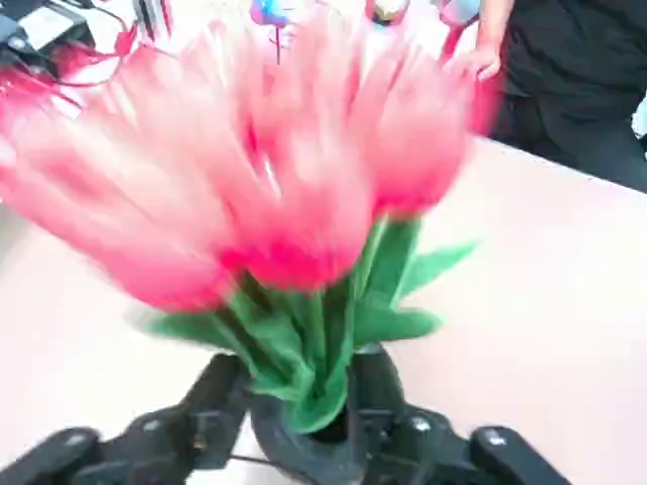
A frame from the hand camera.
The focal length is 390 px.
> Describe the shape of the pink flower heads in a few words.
Rounded, cup-like tulip blooms.
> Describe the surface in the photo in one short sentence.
It is a plain, pale pinkish-white tabletop.
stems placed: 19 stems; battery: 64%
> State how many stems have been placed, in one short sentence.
19 stems have been placed.
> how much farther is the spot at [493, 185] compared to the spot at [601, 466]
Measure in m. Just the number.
0.161
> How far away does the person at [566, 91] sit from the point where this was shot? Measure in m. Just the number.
0.953
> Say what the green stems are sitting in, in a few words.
In a dark round vase.
